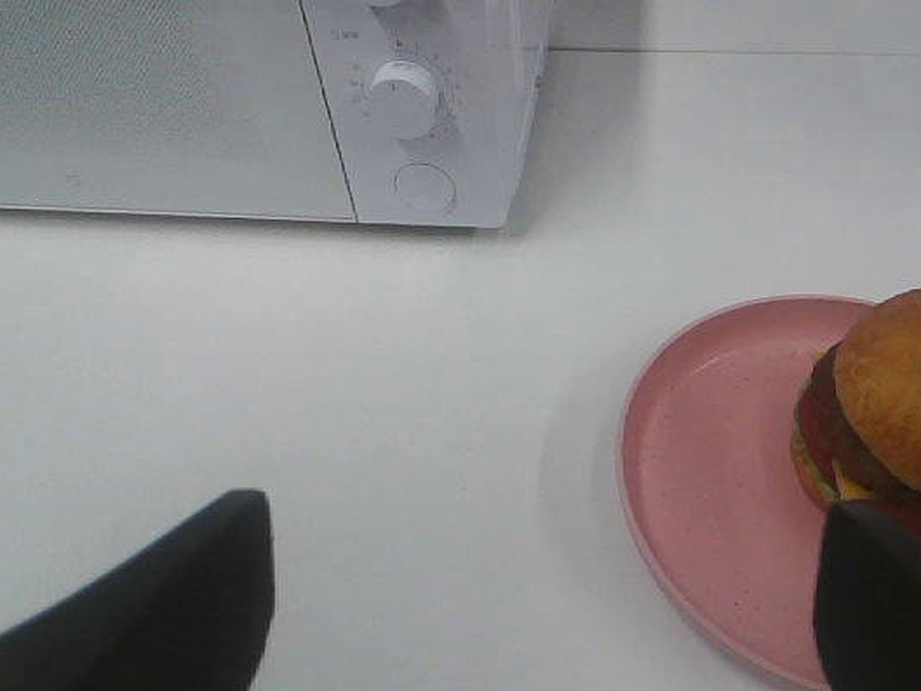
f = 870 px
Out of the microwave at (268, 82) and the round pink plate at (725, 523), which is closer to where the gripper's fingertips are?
round pink plate
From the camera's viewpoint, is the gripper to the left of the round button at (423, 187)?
Nope.
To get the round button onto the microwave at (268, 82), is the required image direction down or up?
up
